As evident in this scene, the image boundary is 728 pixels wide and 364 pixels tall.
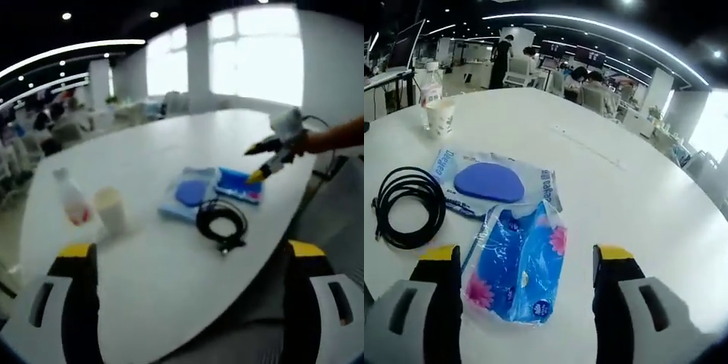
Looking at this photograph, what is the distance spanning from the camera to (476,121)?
1.341ft

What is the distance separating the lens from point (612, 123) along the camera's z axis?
869mm

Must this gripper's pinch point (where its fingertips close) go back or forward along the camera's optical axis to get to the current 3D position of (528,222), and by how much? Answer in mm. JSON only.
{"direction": "forward", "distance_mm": 42}

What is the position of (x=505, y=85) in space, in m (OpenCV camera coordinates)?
(-0.716, -1.865, 2.606)

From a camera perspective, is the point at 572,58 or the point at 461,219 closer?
the point at 461,219

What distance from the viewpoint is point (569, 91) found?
2.240 meters

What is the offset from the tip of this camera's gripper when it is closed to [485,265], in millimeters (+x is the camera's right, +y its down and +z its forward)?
(-56, 35, 12)

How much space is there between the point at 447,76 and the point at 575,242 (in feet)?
19.540

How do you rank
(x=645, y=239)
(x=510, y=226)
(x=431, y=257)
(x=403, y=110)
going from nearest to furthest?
(x=431, y=257) < (x=510, y=226) < (x=645, y=239) < (x=403, y=110)

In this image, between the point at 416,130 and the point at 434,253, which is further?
the point at 416,130

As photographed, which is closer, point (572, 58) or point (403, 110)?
point (403, 110)

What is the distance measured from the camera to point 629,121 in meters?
2.546

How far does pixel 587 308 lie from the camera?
0.478 ft

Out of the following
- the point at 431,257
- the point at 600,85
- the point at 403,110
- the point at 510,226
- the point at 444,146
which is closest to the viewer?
the point at 431,257

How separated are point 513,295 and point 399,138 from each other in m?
0.413

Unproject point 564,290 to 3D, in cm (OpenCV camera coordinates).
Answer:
(2.6, 13.0, 15.9)

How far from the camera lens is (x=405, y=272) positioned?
0.105 m

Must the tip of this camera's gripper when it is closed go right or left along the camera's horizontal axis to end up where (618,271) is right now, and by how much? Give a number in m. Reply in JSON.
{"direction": "right", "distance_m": 0.046}

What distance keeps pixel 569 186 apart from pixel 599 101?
193.5cm

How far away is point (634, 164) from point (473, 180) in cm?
50.5

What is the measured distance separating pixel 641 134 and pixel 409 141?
3295 mm

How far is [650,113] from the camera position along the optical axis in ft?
8.636

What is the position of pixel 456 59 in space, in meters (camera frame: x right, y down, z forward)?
(-2.820, -4.132, 3.541)

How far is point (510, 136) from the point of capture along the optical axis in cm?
38.8

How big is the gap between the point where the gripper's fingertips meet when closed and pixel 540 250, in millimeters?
37

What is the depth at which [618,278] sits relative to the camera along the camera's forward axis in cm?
6.8

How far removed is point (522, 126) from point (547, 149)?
13.2cm
